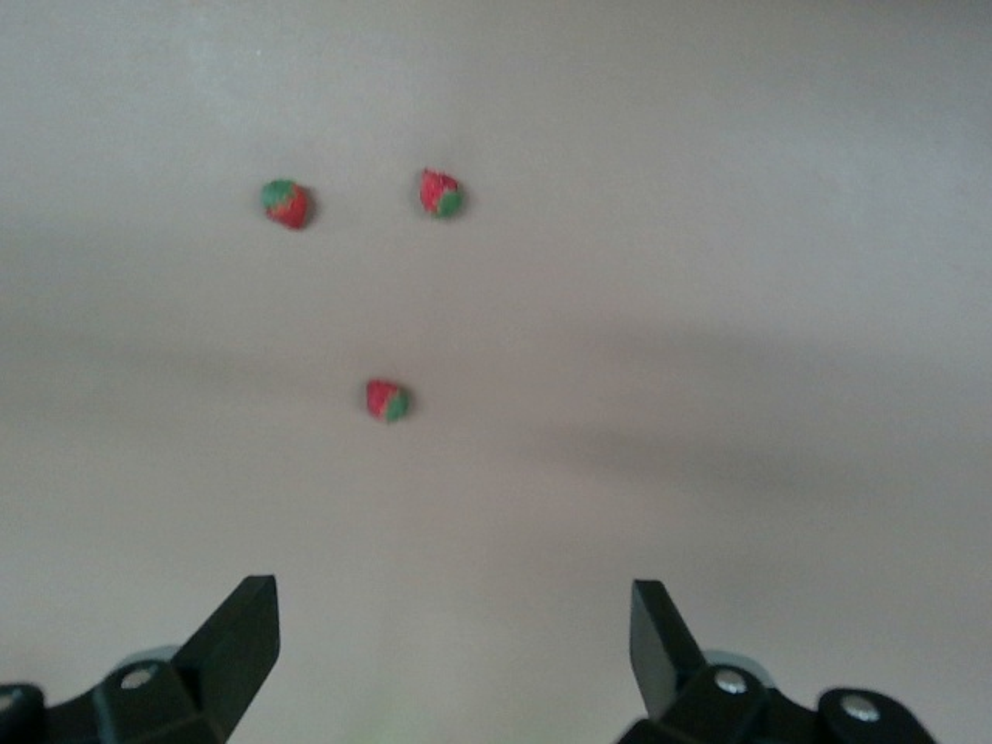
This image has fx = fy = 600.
[request] how much distance between gripper fingers and the strawberry at [284, 200]
[1] 3.7 inches
[2] 27.7 inches
[3] 14.2 inches
[4] 7.3 inches
[reply] [3] 14.2 inches
